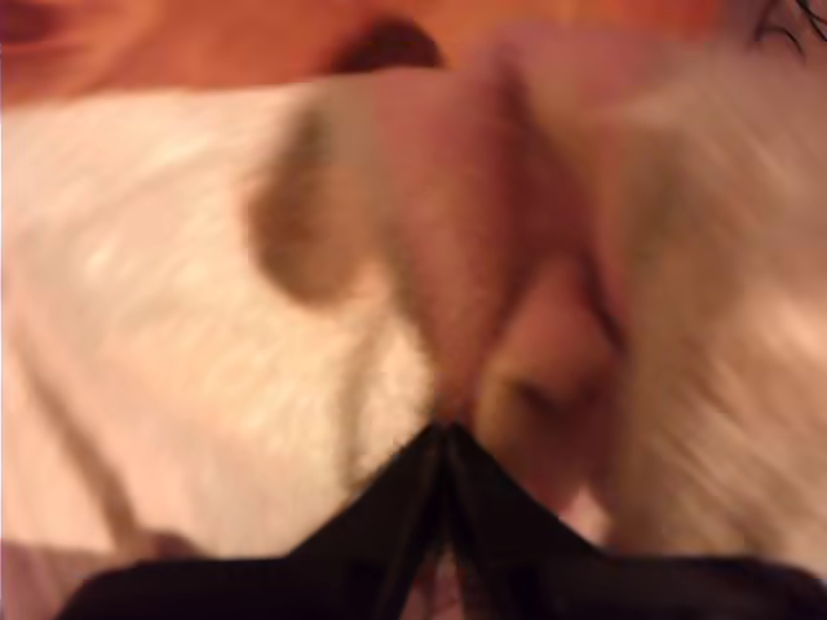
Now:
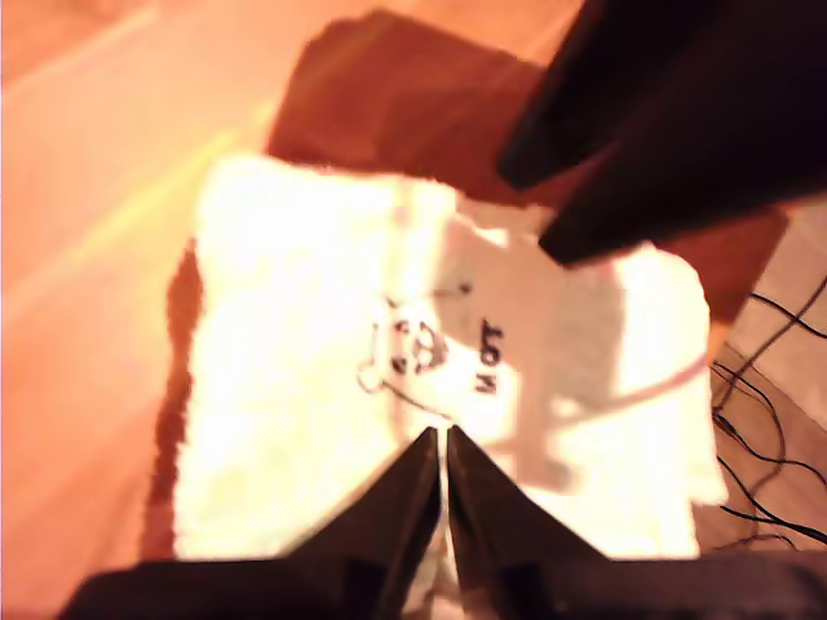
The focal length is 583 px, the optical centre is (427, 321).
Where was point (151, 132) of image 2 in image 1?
out of view
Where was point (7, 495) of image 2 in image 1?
out of view
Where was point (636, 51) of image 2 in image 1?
out of view
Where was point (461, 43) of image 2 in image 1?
out of view
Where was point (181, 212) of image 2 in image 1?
out of view
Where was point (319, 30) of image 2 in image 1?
out of view
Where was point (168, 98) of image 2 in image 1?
out of view
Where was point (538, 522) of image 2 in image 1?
on the gripper
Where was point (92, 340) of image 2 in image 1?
out of view
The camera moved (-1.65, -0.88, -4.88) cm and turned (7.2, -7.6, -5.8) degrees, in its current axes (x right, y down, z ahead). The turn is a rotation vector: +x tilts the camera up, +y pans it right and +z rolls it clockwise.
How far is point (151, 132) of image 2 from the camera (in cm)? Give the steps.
In image 1: out of view, so can't triangulate
Depth by eye ≈ 17.7 cm
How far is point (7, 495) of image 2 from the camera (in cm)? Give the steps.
In image 1: out of view, so can't triangulate
Depth by eye ≈ 14.0 cm
